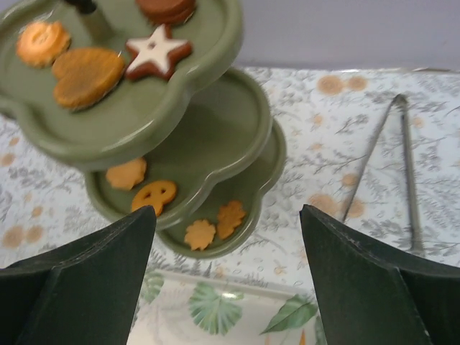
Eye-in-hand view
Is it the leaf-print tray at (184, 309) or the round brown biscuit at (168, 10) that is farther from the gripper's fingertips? The leaf-print tray.
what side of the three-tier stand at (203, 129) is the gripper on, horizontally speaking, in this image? Right.
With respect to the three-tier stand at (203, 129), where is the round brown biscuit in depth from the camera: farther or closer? Closer.
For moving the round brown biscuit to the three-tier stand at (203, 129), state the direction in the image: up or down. Down.
